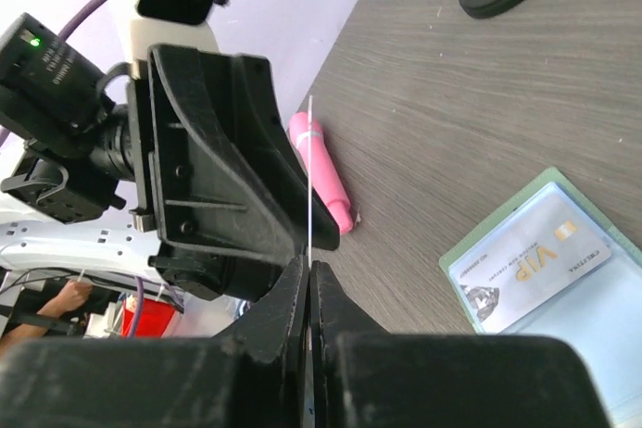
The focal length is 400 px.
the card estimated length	9 centimetres
